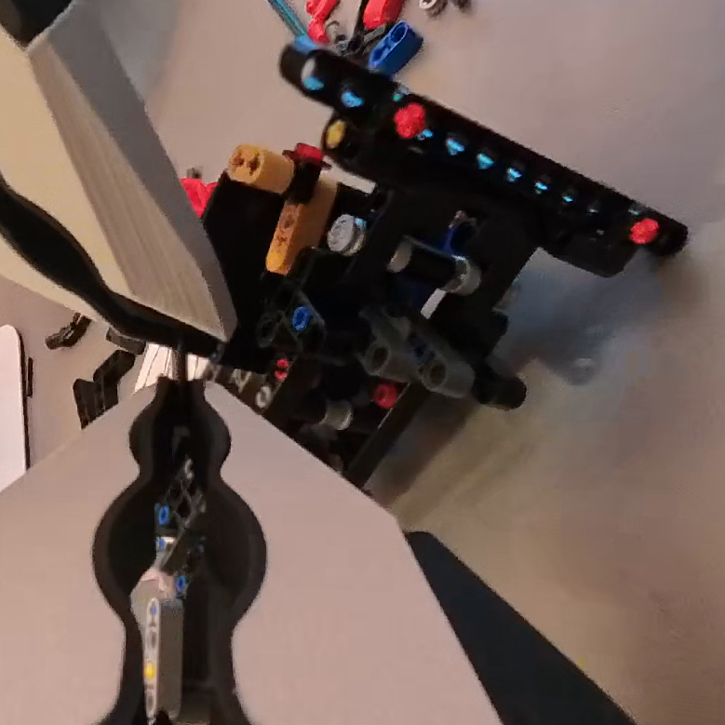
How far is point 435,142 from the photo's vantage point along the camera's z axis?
14.5 centimetres

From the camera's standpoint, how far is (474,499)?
20.3cm

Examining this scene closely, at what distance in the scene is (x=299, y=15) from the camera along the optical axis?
312 millimetres

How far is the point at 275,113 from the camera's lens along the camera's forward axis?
1.002 ft

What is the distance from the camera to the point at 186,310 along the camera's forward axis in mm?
139

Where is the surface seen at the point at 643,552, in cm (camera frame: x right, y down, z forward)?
(5.7, 4.3, 17.5)

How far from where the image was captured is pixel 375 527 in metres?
0.10

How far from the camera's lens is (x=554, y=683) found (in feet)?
0.26

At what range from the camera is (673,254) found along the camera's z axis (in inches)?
7.55

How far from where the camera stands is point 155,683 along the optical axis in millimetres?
180
